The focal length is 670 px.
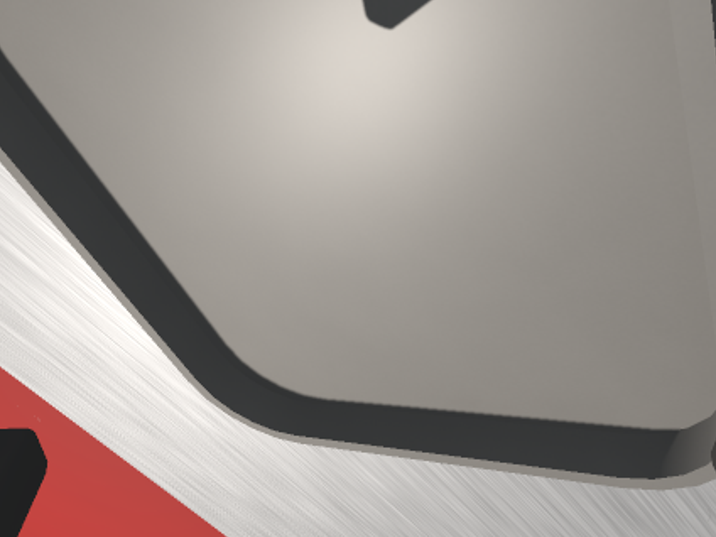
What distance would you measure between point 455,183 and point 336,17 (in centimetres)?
3.6

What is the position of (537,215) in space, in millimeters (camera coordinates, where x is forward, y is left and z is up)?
(121, -33, 10)

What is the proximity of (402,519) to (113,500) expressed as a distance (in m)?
0.220

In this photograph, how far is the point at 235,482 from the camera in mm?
294

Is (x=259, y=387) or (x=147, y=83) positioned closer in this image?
(x=147, y=83)

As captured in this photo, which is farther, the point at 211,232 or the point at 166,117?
the point at 211,232

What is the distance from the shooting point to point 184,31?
0.123 metres

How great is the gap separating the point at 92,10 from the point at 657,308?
122 millimetres

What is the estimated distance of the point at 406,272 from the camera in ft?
0.481

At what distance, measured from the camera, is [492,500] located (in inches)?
8.42

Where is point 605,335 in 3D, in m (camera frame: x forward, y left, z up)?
(0.136, -0.051, -0.014)

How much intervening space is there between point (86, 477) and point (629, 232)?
35.7cm

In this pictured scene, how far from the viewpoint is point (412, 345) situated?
0.542ft

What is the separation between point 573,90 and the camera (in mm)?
101

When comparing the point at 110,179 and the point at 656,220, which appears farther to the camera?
the point at 110,179

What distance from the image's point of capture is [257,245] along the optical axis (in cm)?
16.1

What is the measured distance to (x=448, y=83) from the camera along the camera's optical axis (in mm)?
109

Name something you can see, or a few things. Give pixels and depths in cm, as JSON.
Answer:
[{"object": "tray", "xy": [389, 178], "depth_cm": 12.9}]
